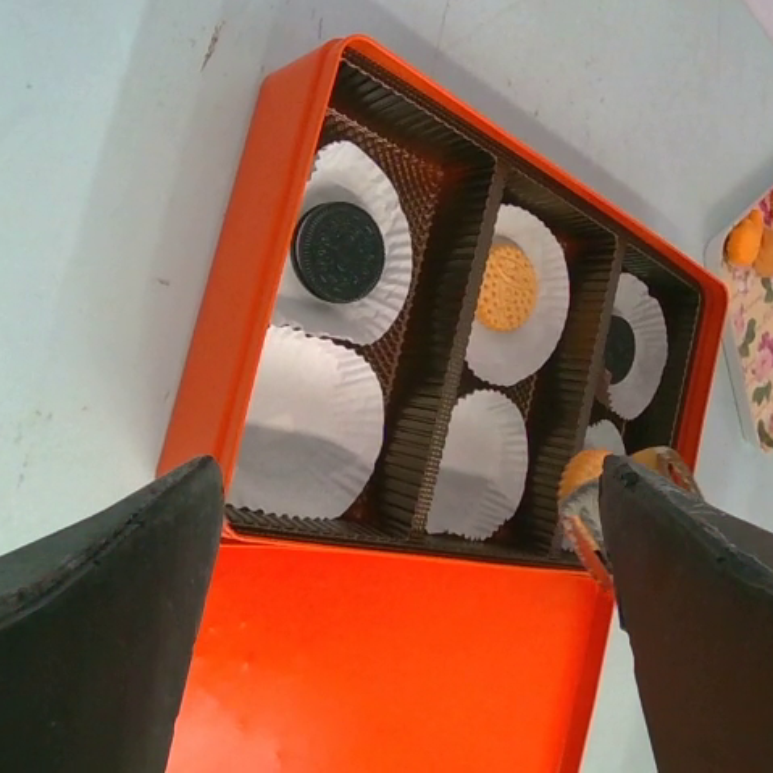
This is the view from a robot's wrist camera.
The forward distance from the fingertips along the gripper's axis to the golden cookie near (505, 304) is 20 cm.
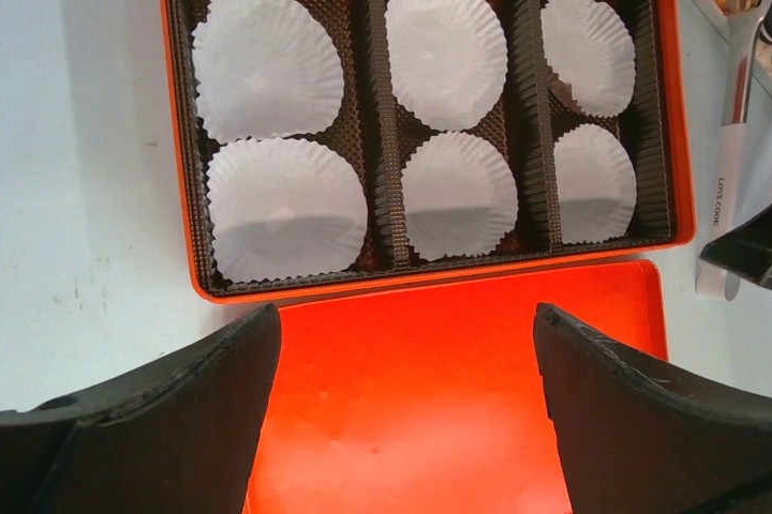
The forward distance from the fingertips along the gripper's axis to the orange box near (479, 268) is 8 cm.
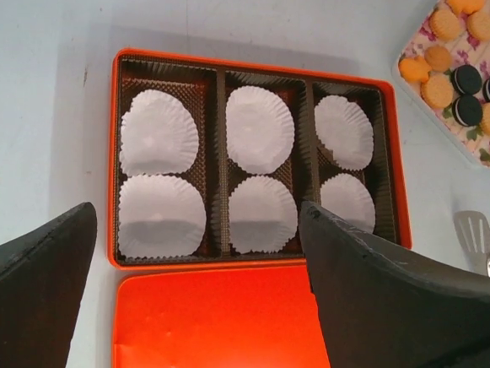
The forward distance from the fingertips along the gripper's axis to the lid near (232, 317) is 4 cm.
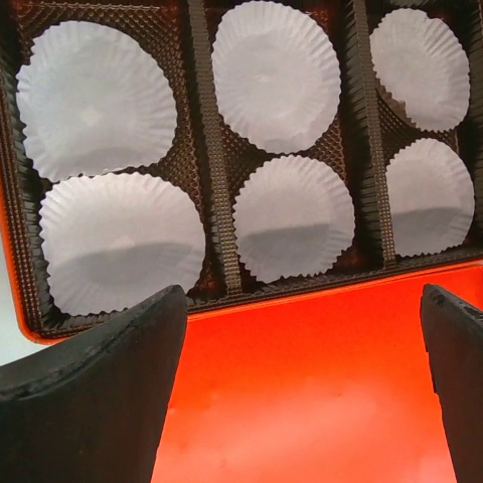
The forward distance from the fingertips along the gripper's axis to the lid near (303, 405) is 3 cm.
